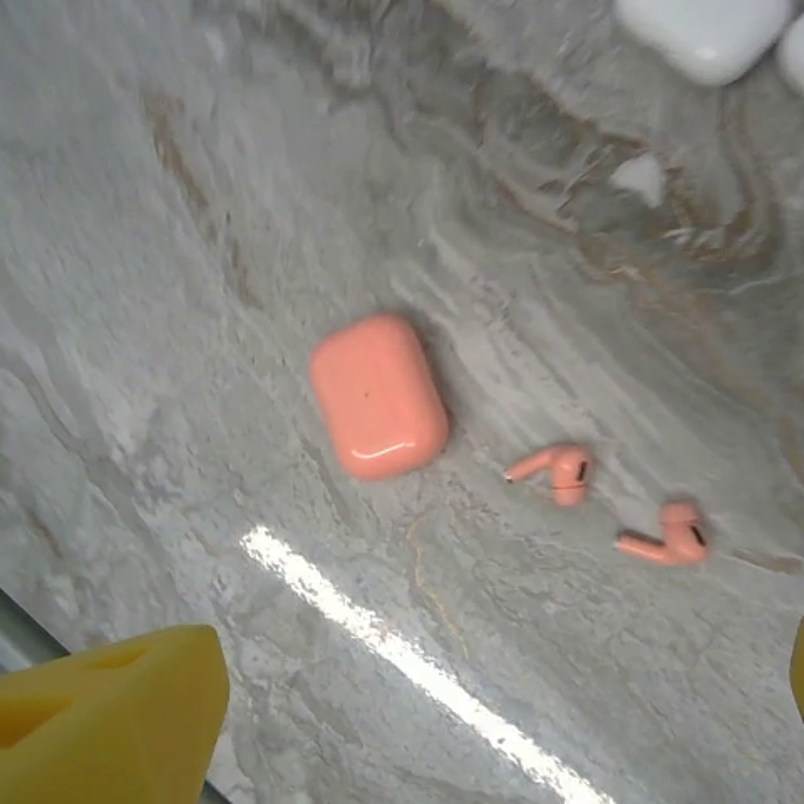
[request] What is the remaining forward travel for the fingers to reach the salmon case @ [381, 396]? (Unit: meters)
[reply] 0.147m
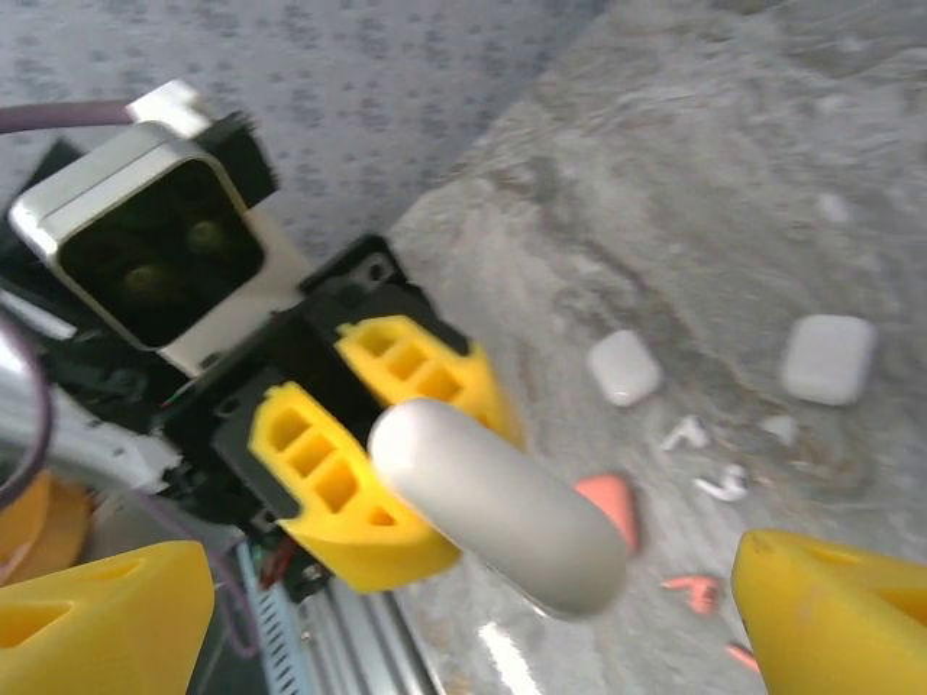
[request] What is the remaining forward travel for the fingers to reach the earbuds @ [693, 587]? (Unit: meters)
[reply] 0.172m
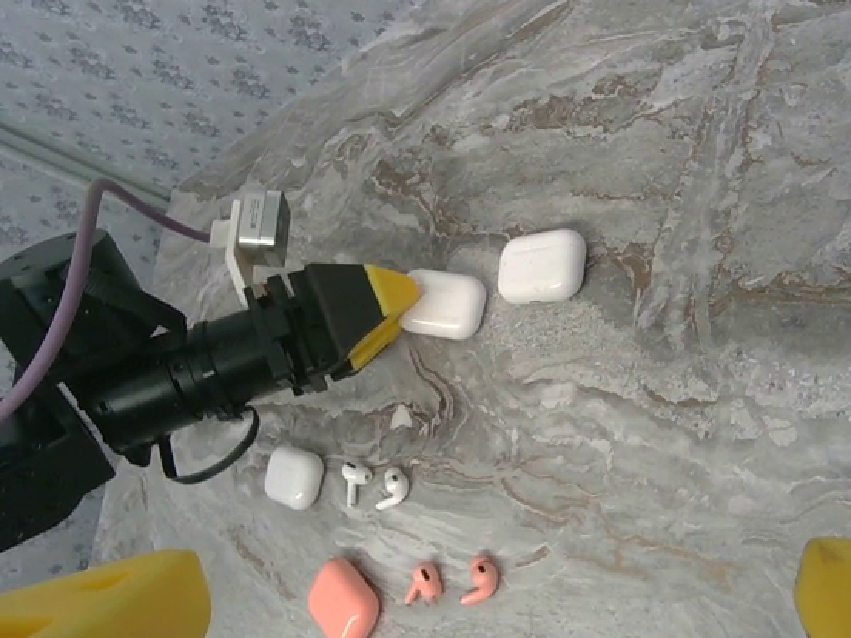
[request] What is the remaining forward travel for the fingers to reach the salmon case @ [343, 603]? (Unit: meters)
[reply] 0.213m
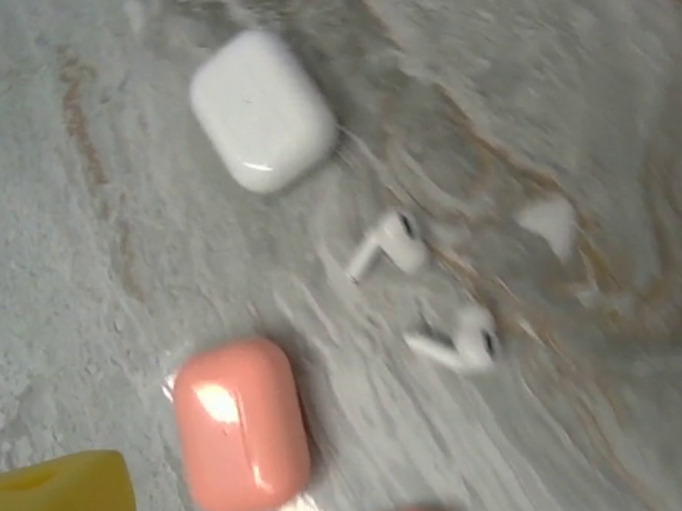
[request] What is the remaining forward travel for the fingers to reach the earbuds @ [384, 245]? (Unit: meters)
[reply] 0.123m
